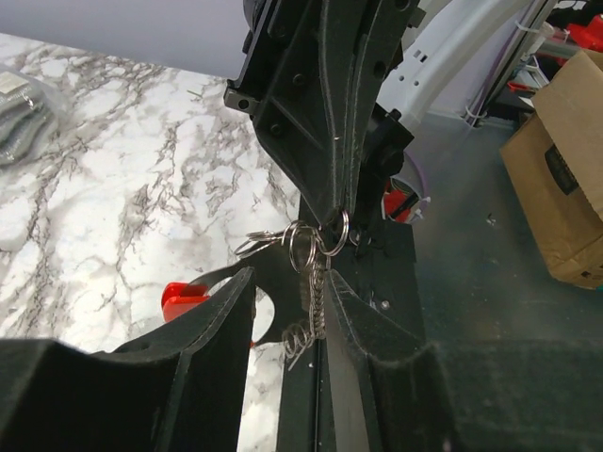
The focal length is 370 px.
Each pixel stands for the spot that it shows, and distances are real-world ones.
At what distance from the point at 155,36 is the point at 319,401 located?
26.65 inches

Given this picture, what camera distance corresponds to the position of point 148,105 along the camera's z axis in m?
0.594

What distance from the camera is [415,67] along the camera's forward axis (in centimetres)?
40.6

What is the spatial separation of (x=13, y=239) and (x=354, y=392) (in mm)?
479

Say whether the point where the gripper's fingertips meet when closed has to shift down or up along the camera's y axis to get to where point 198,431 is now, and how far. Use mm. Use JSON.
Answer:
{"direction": "down", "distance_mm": 20}

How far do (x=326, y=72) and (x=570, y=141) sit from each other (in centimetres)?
46.9

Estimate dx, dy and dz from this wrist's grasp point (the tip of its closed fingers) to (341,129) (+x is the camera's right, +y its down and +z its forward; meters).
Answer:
(0.024, -0.065, 0.020)

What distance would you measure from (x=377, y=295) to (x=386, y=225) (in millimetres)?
114

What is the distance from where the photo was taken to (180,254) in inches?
17.13

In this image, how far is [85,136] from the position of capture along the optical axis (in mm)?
525

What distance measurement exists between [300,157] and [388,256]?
0.323 meters

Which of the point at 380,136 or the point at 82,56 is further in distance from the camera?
the point at 82,56

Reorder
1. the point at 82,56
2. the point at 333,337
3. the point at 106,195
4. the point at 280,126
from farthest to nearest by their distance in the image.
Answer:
1. the point at 82,56
2. the point at 106,195
3. the point at 280,126
4. the point at 333,337

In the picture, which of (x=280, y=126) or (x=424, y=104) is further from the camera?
(x=424, y=104)

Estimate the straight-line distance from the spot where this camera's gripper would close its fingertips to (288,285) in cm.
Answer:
2.4

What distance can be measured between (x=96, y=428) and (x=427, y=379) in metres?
0.038

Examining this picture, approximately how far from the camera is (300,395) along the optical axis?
1.197 ft

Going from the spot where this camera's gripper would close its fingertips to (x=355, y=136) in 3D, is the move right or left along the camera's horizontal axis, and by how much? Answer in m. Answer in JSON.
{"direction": "right", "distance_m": 0.031}

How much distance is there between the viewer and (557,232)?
505mm

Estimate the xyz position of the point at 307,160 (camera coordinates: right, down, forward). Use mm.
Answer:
(2, -35, 187)

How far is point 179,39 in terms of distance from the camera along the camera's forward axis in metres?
0.674

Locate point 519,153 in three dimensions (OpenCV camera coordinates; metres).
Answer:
(0.360, -0.128, 0.611)

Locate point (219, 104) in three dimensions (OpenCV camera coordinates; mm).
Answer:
(-146, -217, 631)

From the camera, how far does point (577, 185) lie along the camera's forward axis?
484 millimetres

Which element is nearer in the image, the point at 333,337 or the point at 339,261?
the point at 333,337

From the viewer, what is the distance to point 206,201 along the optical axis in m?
0.493

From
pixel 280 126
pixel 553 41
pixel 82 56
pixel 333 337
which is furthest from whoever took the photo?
pixel 553 41
